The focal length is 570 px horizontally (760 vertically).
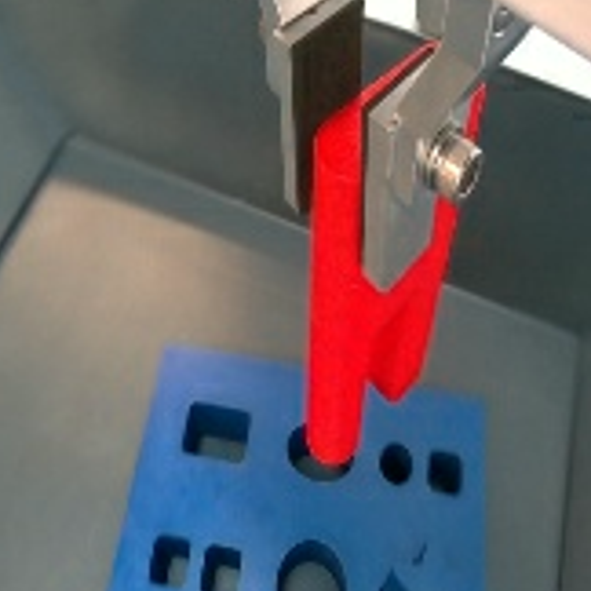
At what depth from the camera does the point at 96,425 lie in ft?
1.447

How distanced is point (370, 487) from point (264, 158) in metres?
0.230

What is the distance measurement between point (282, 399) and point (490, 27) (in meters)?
0.311

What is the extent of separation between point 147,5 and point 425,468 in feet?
1.109

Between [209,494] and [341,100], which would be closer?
[341,100]

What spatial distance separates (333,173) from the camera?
137 millimetres

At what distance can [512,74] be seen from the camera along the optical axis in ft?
1.260

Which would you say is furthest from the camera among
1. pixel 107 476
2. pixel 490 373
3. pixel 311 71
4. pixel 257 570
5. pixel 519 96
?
pixel 490 373

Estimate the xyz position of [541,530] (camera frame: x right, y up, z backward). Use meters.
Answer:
(0.182, -0.131, -0.405)

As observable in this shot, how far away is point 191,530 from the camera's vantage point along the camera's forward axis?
0.360 m

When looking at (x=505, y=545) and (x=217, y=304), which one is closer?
(x=505, y=545)

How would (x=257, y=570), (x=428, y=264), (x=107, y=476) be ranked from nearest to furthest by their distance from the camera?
(x=428, y=264)
(x=257, y=570)
(x=107, y=476)

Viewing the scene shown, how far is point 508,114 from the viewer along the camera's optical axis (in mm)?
398

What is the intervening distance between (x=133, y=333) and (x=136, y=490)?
0.127 meters

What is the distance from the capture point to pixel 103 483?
1.389 feet

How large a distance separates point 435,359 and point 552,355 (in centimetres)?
10.0

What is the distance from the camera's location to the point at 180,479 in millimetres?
373

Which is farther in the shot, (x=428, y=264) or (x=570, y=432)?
(x=570, y=432)

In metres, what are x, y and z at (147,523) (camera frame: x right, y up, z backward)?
(-0.093, -0.109, -0.362)

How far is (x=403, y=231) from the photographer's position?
138 mm

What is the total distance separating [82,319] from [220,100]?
0.177 metres

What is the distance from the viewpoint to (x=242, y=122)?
0.479 meters

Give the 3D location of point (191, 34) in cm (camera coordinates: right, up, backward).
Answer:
(-8.1, 15.3, -45.6)
